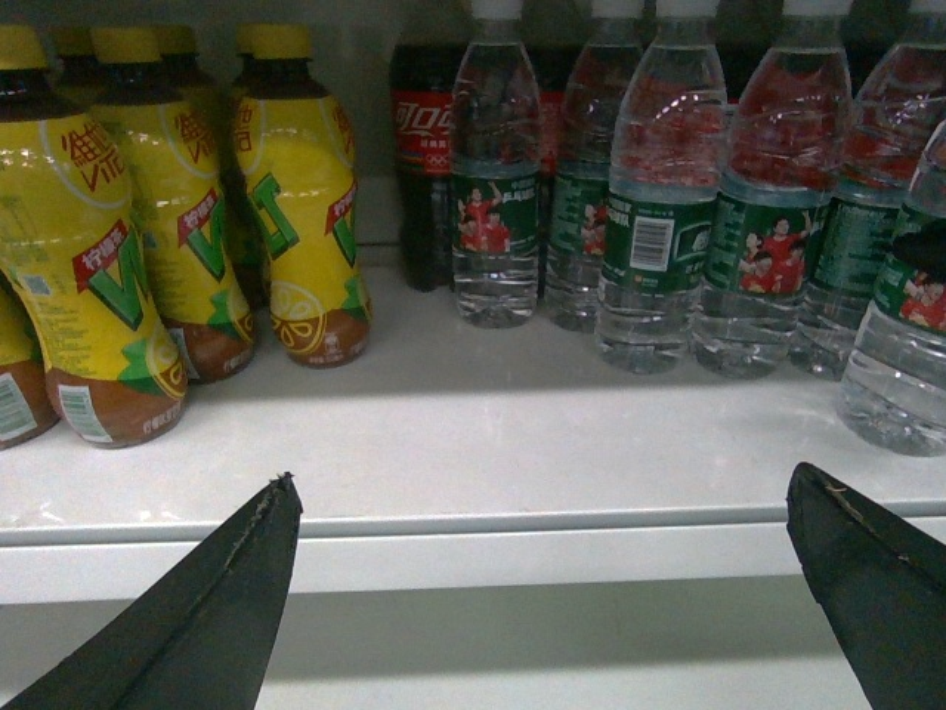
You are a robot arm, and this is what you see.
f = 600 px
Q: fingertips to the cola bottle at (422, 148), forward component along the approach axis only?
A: 0.384 metres
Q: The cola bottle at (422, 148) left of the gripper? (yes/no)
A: yes
